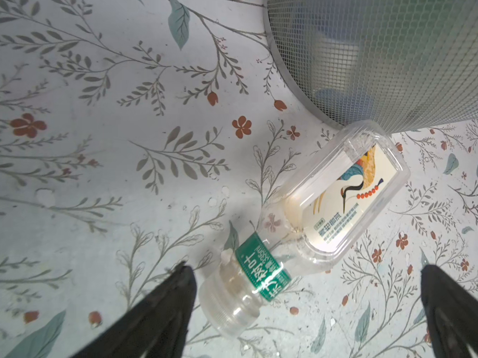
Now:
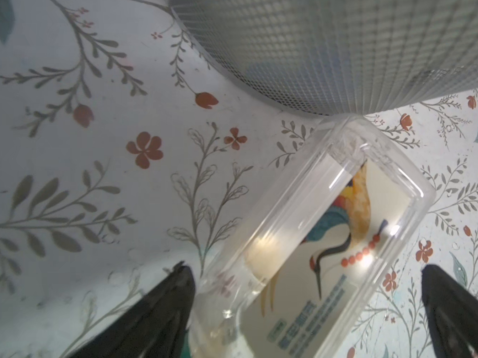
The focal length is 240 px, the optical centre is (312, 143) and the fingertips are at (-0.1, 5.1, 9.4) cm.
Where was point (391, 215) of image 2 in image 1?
[385, 177]
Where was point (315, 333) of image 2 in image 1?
[338, 232]
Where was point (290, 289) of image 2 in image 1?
[329, 204]
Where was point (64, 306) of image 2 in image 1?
[181, 211]
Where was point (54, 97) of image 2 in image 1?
[199, 84]
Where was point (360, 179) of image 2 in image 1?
[371, 153]
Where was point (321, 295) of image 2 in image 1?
[344, 210]
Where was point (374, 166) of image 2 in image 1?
[379, 148]
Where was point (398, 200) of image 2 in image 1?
[390, 170]
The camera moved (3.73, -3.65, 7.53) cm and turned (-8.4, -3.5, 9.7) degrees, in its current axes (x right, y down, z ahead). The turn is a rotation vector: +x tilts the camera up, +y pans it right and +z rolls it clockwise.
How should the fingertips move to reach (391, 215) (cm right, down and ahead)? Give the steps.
Same point in image 1: (385, 177)
Lens distortion: small
Corrected for the turn = (385, 177) rotated by (8.4, 3.5, -9.7) degrees = (403, 128)
Parallax in y = 128 - 215 = -87 px
Pixels from centre = 128 - 143 = -15 px
Depth = (focal length * move down - pixels from centre * move ahead) / parallax = (240 * (-3.65) - (-15) * 7.53) / (-87) = (-876 - (-112.95)) / (-87) = -763.05 / (-87) = 8.8 cm
Right of the camera = (x - centre x) * depth / focal length = (391 - 312) * 8.8 / 240 = 2.9 cm
Down from the camera = (y - centre y) * depth / focal length = (215 - 143) * 8.8 / 240 = 2.6 cm
Offset = (right, down, depth) - fingertips = (2.9, 2.6, 8.8) - (-0.1, 5.1, 9.4) = (3.0, -2.5, -0.6) cm
Between the fingers? no
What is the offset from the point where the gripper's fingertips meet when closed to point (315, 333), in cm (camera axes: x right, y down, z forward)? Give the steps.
Same point in image 1: (338, 232)
Lens distortion: small
Corrected for the turn = (338, 232) rotated by (8.4, 3.5, -9.7) degrees = (363, 188)
Parallax in y = 188 - 333 = -145 px
Pixels from centre = 188 - 143 = 45 px
Depth = (focal length * move down - pixels from centre * move ahead) / parallax = (240 * (-3.65) - 45 * 7.53) / (-145) = (-876 - 338.85) / (-145) = -1214.85 / (-145) = 8.4 cm
Right of the camera: about 0.2 cm
Down from the camera: about 6.3 cm
Offset = (right, down, depth) - fingertips = (0.2, 6.3, 8.4) - (-0.1, 5.1, 9.4) = (0.3, 1.2, -1.0) cm
Between the fingers? yes
